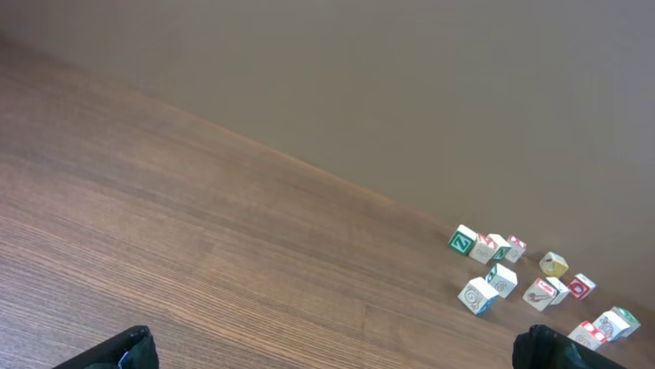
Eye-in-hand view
Question: Determine if the end effector, advanced 27 in along its pointing direction, would still be short of the blue-lettered cube located at (477, 294). Return a boolean.
Answer: False

Question: To get my fingers lined up with the blue-lettered cube located at (477, 294), which way and how far do I move sideways?
Answer: Right: 6.3 in

